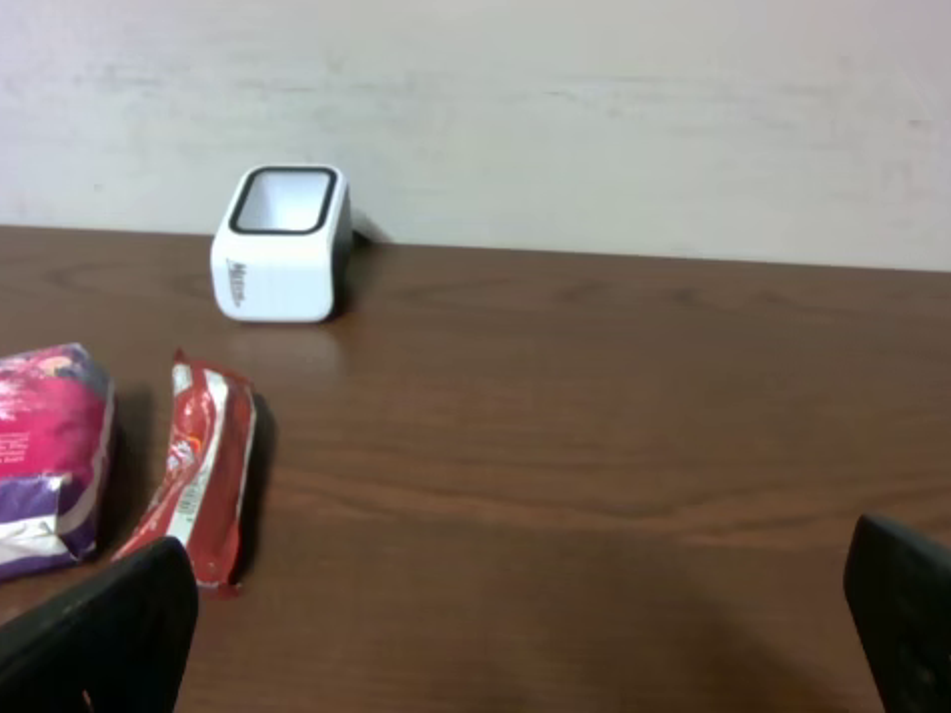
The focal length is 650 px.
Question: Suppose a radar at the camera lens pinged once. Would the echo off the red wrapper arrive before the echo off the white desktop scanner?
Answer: Yes

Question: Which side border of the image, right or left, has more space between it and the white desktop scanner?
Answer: Right

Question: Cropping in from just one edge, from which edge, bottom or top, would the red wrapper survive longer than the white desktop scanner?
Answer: Top

